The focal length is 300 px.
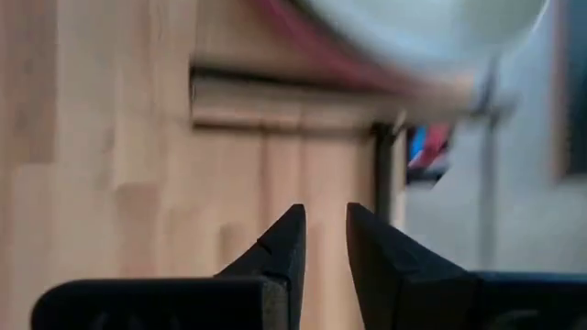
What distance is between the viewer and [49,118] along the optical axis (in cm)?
25.3

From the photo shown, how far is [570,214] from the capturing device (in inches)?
75.97

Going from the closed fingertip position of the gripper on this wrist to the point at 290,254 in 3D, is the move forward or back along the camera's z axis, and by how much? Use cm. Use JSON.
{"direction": "back", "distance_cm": 4.1}

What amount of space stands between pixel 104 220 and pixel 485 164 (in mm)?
1833

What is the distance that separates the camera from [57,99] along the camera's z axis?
10.00 inches

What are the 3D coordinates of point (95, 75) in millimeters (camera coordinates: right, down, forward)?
(-182, -81, 264)

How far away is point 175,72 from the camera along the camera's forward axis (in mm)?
288

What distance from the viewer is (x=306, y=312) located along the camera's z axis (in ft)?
1.119

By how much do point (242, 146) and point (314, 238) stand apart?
0.436 ft

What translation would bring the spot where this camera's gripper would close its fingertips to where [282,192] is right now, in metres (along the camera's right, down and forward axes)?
(-0.029, 0.011, 0.220)

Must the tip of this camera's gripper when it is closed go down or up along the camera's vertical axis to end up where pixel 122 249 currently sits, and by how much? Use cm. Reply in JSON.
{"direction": "down", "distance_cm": 6.0}

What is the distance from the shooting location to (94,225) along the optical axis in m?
0.266

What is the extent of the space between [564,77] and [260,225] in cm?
239.2

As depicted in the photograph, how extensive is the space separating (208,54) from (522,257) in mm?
2168

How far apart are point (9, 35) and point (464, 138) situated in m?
1.747

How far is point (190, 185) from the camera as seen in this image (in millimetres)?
295

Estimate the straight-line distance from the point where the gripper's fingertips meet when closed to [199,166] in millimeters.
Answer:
219

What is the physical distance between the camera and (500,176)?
168.7cm

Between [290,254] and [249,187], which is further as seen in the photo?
[249,187]

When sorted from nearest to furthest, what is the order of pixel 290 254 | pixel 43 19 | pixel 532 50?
pixel 290 254 → pixel 43 19 → pixel 532 50

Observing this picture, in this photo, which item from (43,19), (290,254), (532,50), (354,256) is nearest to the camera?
(290,254)

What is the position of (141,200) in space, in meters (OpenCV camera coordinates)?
(-0.149, 0.033, 0.279)

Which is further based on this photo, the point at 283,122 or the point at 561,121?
the point at 561,121

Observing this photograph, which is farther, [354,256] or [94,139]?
[94,139]

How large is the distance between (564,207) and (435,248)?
3.568ft

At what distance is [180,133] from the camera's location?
290 mm

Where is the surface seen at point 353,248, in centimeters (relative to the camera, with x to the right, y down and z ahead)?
(1.7, 2.6, 9.4)
